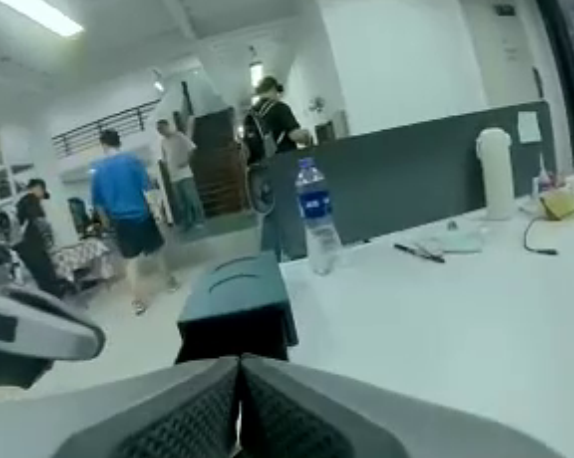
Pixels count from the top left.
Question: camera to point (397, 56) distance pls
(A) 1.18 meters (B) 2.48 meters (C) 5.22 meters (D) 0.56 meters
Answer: (B) 2.48 meters

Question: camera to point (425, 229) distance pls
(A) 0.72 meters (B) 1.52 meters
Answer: (A) 0.72 meters

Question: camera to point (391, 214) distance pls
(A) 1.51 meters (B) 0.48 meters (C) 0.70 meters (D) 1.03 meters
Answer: (C) 0.70 meters

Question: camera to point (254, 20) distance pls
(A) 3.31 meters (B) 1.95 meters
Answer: (A) 3.31 meters

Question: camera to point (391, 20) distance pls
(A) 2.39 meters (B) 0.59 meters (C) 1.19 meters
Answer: (A) 2.39 meters

